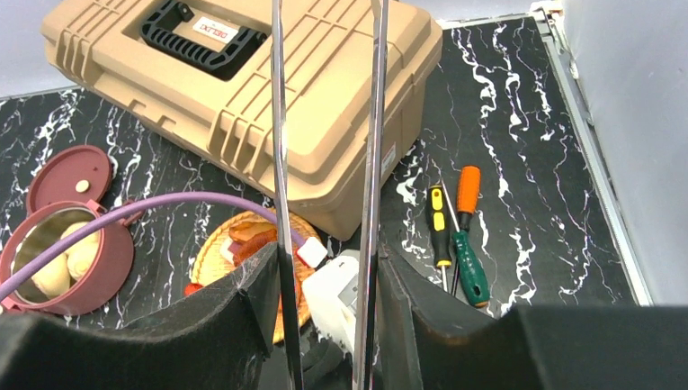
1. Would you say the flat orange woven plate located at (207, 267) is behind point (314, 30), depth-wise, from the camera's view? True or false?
True
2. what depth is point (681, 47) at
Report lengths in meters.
Roughly 0.379m.
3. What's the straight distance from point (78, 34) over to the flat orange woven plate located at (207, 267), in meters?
0.307m or so.
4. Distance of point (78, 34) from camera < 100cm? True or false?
True
